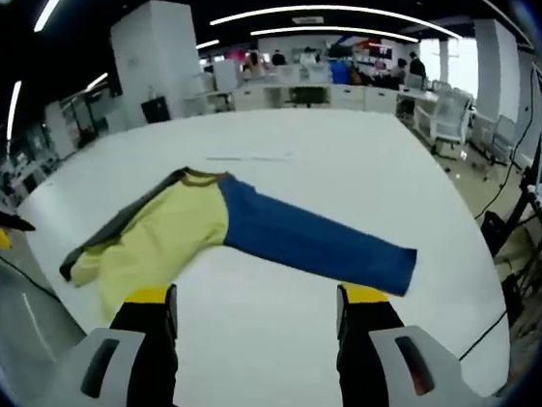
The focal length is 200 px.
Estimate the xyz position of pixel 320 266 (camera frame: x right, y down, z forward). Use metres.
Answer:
(0.071, 0.090, 0.278)

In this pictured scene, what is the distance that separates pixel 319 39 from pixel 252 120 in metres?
5.49

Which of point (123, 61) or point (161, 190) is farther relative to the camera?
point (123, 61)

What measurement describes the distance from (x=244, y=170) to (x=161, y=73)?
109.34 inches

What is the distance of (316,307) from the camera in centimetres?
23.2

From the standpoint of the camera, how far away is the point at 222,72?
2114 millimetres

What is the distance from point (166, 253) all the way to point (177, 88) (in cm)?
303.5

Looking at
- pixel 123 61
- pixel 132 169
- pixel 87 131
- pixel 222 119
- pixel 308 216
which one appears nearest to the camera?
pixel 308 216

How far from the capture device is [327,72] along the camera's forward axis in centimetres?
197.7

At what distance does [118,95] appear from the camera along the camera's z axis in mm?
2418

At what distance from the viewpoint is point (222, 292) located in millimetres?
261

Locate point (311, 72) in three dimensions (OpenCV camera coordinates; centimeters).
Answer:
(50.2, -151.4, 201.4)

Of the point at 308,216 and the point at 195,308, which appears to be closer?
the point at 195,308

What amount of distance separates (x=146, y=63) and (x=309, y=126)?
292.1 centimetres

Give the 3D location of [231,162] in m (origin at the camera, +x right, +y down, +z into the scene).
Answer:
(-0.114, -0.117, 0.575)

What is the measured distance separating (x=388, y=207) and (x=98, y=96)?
18.781ft

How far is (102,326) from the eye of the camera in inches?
7.68

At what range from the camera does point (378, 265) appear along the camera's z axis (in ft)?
0.86

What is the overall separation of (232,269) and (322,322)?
0.495 feet

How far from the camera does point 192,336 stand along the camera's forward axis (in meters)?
0.21

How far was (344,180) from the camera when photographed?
17.55 inches

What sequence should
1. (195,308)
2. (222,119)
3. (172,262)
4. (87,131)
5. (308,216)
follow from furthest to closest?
(87,131)
(222,119)
(308,216)
(172,262)
(195,308)

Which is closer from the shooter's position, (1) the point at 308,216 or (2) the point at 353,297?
(2) the point at 353,297
